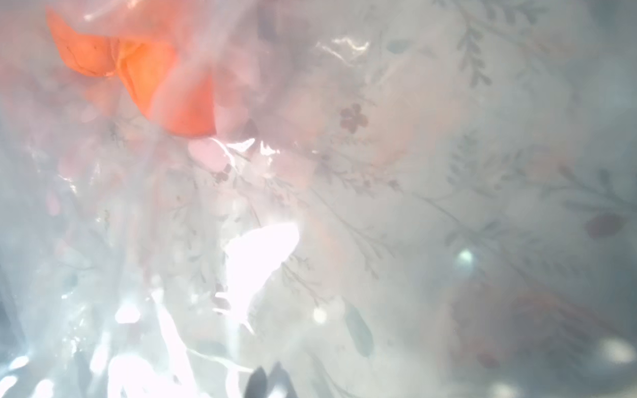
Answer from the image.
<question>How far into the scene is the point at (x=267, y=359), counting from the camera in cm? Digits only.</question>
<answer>18.3</answer>
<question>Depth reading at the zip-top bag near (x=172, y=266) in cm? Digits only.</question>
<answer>21.9</answer>
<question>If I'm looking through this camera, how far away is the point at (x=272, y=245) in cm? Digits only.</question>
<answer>18.8</answer>
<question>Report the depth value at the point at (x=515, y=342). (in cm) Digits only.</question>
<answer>14.0</answer>
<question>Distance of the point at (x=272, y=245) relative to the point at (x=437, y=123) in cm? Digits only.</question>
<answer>10.0</answer>
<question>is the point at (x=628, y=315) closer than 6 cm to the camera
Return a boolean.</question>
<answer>False</answer>
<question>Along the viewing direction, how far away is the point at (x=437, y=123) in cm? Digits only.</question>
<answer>16.0</answer>
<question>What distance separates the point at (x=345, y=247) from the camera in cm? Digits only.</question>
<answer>17.1</answer>
